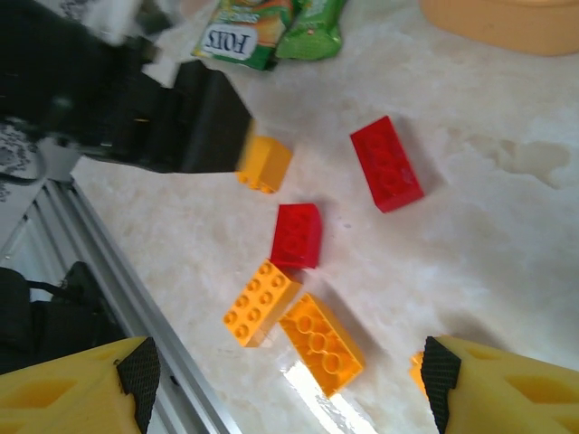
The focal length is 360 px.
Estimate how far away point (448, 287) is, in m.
0.23
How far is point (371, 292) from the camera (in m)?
0.25
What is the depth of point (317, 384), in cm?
25.1
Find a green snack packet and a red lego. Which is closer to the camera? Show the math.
Green snack packet: at (314, 38), depth ≈ 33.9 cm
Red lego: at (393, 183), depth ≈ 24.4 cm
Comparison: 24.4 < 33.9
Answer: red lego
